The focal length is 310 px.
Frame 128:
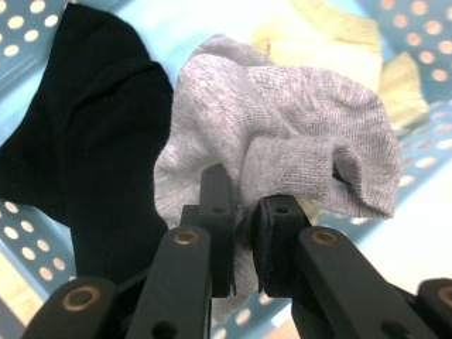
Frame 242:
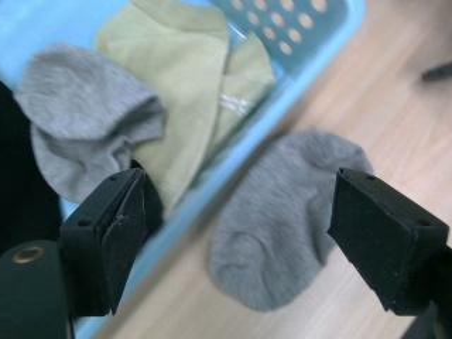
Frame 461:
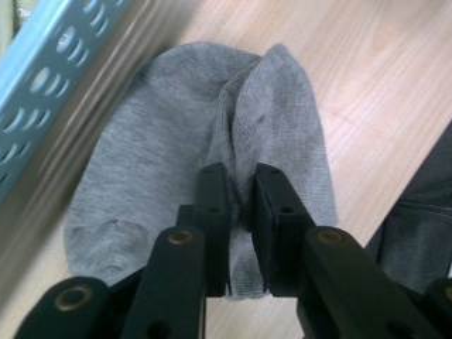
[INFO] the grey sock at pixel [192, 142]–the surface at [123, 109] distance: 3.3 cm
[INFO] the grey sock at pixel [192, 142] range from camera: 13.7 cm
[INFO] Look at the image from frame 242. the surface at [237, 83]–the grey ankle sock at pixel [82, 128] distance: 9.6 cm
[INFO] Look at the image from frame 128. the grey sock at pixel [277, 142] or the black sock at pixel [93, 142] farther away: The black sock
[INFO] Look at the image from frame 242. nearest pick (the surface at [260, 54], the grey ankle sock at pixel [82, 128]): The grey ankle sock at pixel [82, 128]
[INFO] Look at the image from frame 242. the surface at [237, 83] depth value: 19.1 cm
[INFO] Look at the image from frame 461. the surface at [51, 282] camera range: 15.3 cm
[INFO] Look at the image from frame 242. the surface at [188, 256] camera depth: 21.1 cm
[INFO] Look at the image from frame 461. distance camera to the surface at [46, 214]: 14.7 cm
